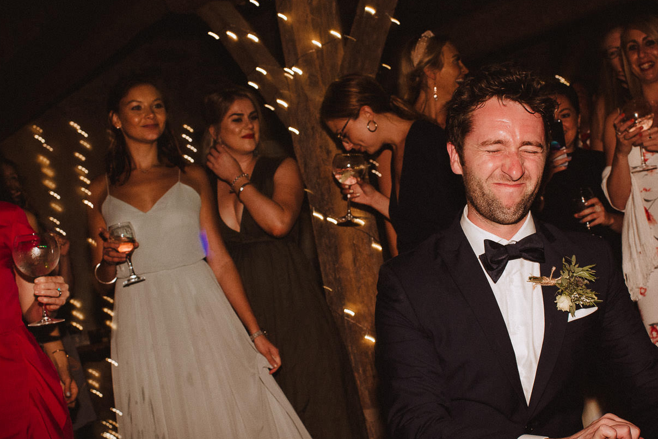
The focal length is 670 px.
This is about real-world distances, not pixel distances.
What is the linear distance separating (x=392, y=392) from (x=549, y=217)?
183 centimetres

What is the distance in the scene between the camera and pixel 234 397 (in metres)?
2.80

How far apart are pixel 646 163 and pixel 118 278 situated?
2.28 metres

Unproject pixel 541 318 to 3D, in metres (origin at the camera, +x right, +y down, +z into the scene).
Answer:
(0.55, 0.26, 1.69)

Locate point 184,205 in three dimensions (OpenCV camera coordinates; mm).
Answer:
(-598, -55, 2918)

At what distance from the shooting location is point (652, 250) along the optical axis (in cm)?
282

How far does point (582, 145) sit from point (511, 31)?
5.72 ft

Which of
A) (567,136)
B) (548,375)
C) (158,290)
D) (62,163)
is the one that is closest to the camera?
(548,375)

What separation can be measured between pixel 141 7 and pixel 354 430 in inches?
125

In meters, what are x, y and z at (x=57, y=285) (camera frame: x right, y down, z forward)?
(-0.91, 0.23, 2.40)

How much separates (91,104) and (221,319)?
5.28m

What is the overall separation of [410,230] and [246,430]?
1051 millimetres

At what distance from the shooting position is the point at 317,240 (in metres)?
3.57

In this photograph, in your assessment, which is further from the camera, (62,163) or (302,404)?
(62,163)

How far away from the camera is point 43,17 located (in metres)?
7.66

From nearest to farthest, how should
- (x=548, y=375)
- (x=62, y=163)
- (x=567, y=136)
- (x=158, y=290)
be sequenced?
(x=548, y=375) < (x=158, y=290) < (x=567, y=136) < (x=62, y=163)

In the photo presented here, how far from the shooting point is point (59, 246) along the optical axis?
2433 millimetres

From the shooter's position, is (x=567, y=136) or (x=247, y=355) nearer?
(x=247, y=355)

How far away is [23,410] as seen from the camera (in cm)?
235

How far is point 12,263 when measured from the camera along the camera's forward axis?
2.52m

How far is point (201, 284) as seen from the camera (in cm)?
288

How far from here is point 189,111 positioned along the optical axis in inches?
306

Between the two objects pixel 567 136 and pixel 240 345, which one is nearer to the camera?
pixel 240 345
